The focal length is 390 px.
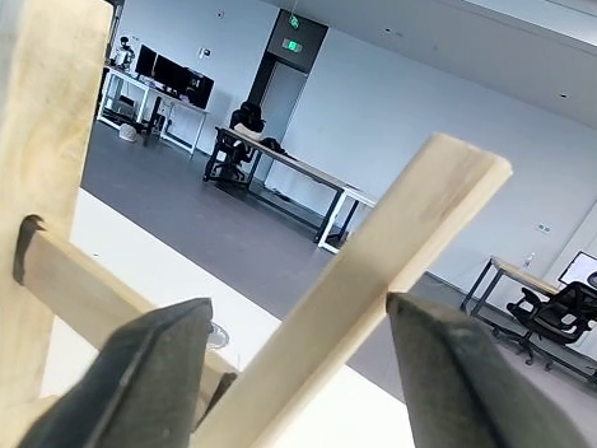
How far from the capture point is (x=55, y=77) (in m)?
0.157

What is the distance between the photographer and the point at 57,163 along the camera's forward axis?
16.9 centimetres

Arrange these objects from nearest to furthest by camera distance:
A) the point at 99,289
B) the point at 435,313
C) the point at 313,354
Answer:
the point at 435,313 → the point at 313,354 → the point at 99,289

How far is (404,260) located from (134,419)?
74 millimetres

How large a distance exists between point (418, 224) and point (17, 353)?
192 mm

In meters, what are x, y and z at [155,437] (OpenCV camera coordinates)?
(-0.026, 0.039, 0.068)

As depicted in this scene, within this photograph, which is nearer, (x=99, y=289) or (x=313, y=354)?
(x=313, y=354)

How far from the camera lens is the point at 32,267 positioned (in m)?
0.164

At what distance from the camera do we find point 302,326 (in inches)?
4.49

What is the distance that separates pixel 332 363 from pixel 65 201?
14.0 cm

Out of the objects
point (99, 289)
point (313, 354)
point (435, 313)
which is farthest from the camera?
point (99, 289)

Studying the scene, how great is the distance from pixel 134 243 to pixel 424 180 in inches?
17.78

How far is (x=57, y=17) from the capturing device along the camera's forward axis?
152 millimetres

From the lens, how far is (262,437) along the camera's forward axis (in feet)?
0.375

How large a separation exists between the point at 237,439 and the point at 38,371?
0.135m

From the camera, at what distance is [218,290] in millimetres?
469

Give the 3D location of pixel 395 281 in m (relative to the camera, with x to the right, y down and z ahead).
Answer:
(0.027, 0.016, 0.105)

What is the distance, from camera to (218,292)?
0.466m

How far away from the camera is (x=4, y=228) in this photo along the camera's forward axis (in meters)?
0.162

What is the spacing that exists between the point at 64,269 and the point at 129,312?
0.037m

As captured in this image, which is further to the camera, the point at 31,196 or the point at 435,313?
the point at 31,196

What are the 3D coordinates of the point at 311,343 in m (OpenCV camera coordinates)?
(0.004, 0.035, 0.111)

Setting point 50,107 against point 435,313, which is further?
point 50,107
